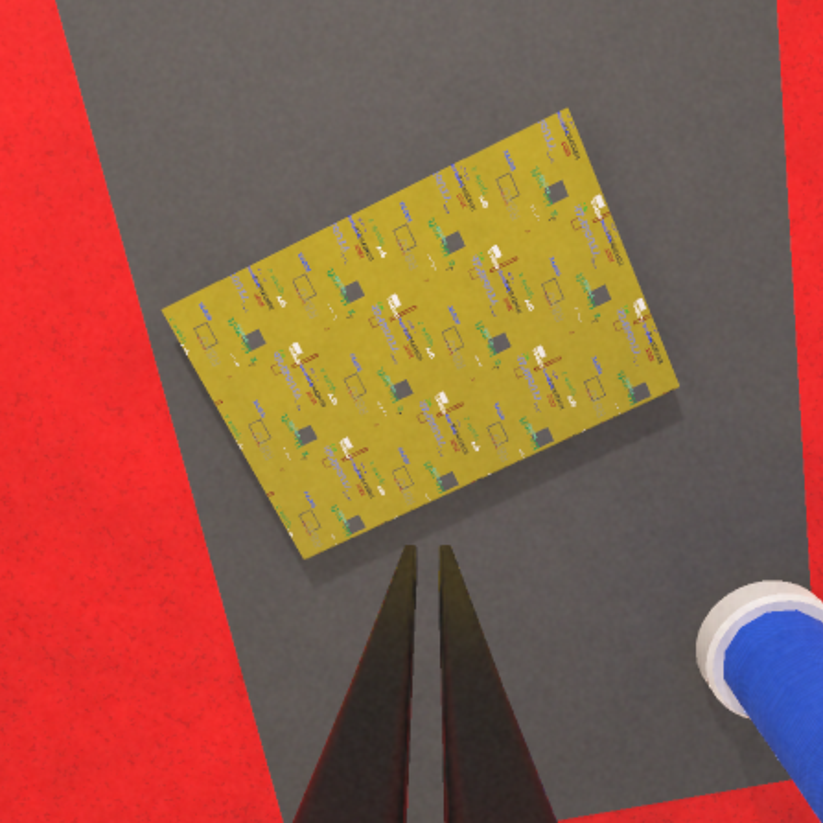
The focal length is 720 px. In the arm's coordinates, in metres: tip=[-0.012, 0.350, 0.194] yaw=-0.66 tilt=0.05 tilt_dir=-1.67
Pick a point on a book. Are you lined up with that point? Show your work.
Book: at (428, 337)
Spot straight below the gripper: (417, 360)
Offset right in the image ~ 0.007 m
Offset up in the image ~ 0.013 m
Image right, in the arm's axes = (cos(yaw), sin(yaw)) = (cos(-0.66), sin(-0.66)) = (0.790, -0.613)
Image up, in the arm's axes = (-sin(yaw), cos(yaw)) = (0.613, 0.790)
Move = offset right * image right + offset up * image up = 0.007 * (0.790, -0.613) + 0.013 * (0.613, 0.790) = (0.013, 0.006) m
New position = tip + move = (-0.012, 0.350) + (0.013, 0.006) = (0.001, 0.356) m
Length of the move = sqrt(0.013**2 + 0.006**2) = 0.014 m
Lined up (within 0.02 m)? 0.014 < 0.02, so yes
